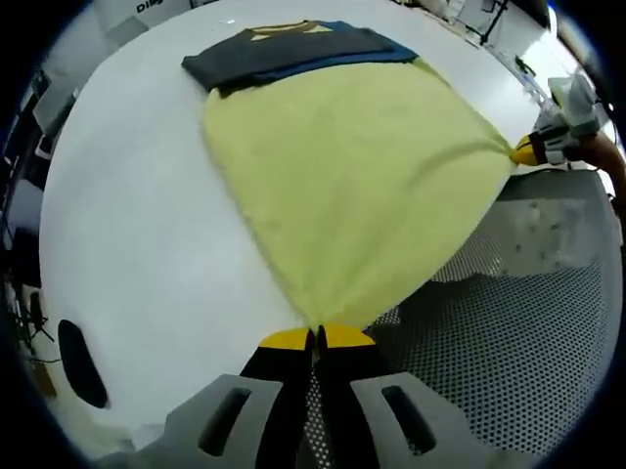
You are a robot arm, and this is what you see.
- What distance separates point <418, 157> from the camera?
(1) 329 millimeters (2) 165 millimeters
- (2)
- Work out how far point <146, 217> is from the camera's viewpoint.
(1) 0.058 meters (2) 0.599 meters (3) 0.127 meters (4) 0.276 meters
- (3)
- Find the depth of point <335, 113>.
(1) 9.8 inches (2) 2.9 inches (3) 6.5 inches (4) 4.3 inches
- (3)
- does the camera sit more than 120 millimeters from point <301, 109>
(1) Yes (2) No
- (1)
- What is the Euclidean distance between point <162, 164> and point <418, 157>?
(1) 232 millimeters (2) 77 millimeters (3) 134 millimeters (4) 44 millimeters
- (1)
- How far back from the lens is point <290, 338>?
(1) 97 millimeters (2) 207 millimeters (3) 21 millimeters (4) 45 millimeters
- (1)
